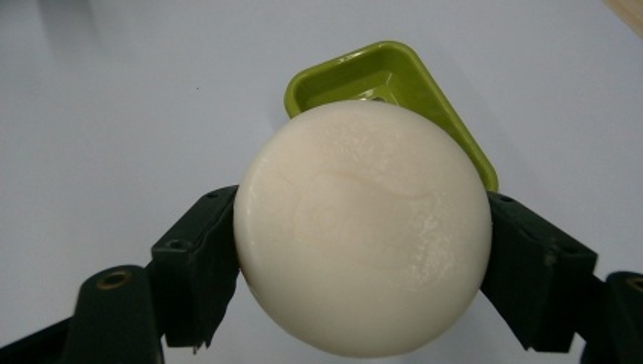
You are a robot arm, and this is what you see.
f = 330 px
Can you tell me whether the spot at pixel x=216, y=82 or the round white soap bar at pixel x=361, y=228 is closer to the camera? the round white soap bar at pixel x=361, y=228
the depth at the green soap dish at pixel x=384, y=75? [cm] around 24 cm
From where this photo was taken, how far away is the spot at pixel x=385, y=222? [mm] around 73 mm
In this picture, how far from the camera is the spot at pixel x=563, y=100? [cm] around 24 cm
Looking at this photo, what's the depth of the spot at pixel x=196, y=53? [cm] around 27 cm
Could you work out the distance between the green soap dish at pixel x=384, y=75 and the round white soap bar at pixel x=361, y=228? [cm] around 19 cm
